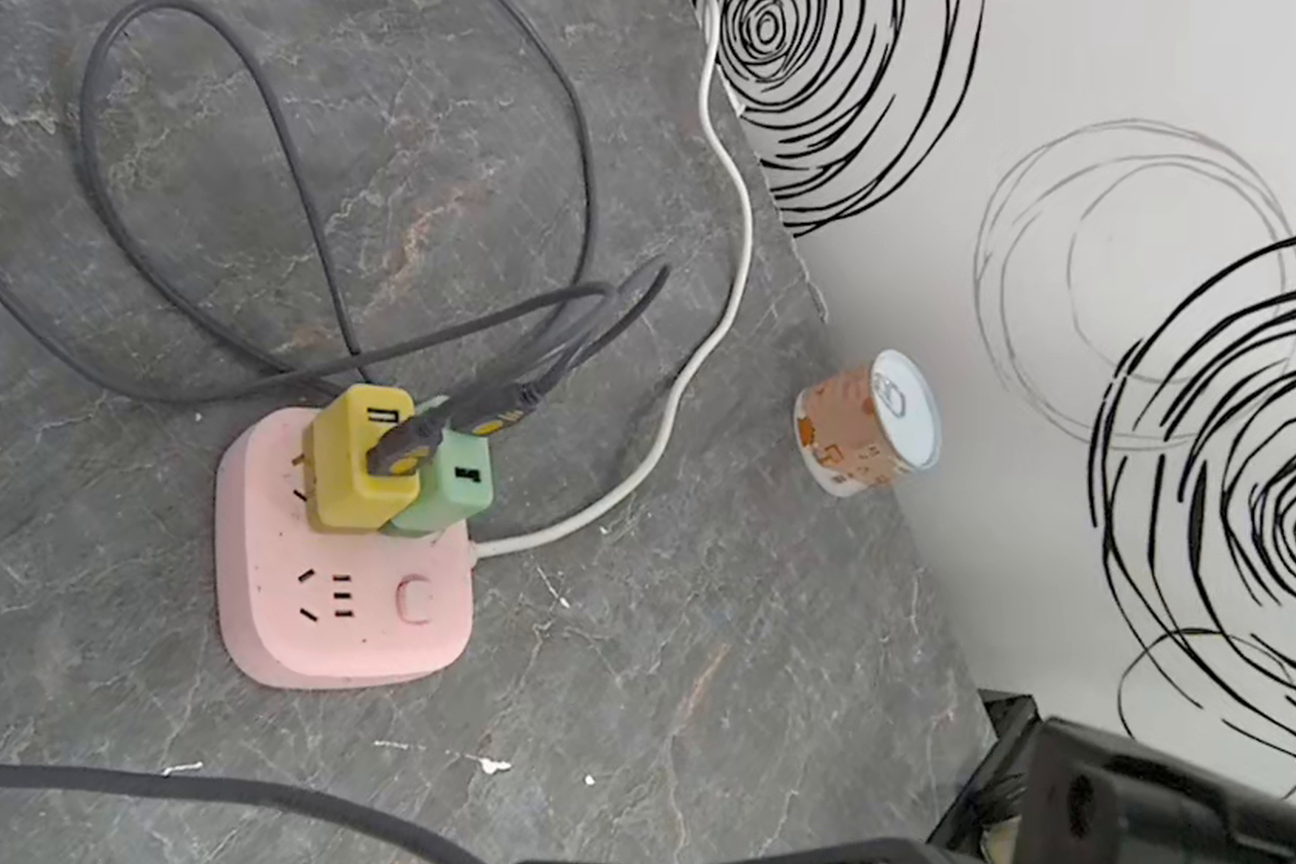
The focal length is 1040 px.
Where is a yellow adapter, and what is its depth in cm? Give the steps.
Pixel: (358, 495)
Edges: (360, 384), (365, 532)
Apparent size = sqrt((365 - 360)**2 + (532 - 384)**2) = 148 px
Actual size ~ 4.9 cm
Depth = focal length * actual size / apparent size = 1040 * 4.9 / 148 = 34.4 cm
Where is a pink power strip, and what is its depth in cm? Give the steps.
Pixel: (337, 611)
Edges: (217, 548), (470, 548)
Apparent size = 470 - 217 = 253 px
Actual size ~ 10.0 cm
Depth = focal length * actual size / apparent size = 1040 * 10.0 / 253 = 41.1 cm
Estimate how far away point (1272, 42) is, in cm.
59.9
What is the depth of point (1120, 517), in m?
0.714
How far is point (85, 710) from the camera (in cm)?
34.4
